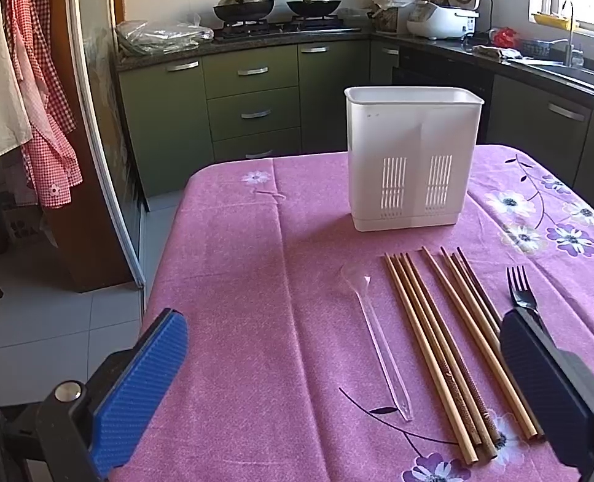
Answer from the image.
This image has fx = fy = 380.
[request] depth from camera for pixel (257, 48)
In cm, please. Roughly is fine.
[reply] 161 cm
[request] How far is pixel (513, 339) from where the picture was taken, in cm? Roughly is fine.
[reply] 9 cm
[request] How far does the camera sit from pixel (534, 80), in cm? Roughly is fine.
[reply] 90 cm
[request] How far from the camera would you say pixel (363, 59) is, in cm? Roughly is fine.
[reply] 178 cm
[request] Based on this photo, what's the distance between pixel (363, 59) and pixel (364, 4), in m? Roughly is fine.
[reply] 0.69 m
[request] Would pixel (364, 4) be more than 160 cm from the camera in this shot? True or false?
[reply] true
